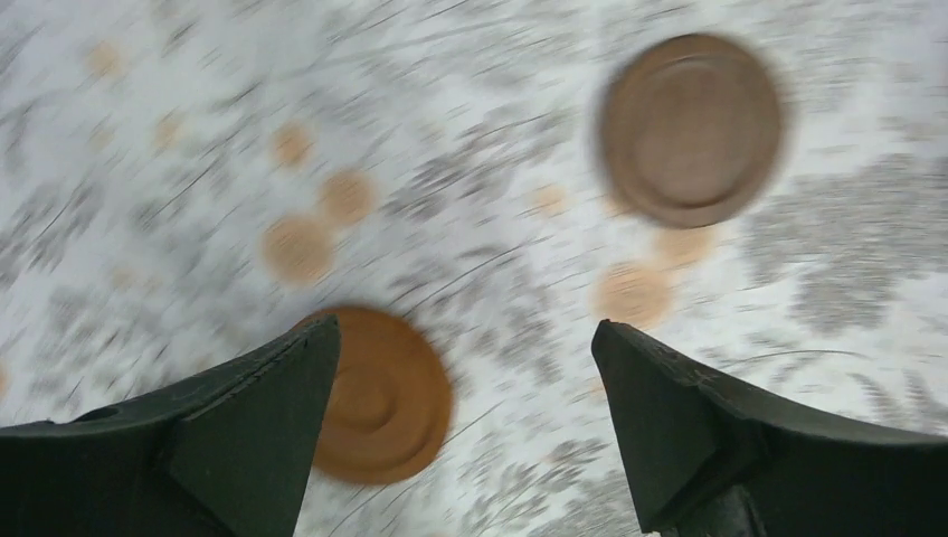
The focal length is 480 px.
Not the length, the width: how wide is the brown coaster at (692, 116), in centimetres? Number only. 8.6
For this image, determine the depth of the brown coaster at (692, 116). Use centimetres. Number only. 23.0
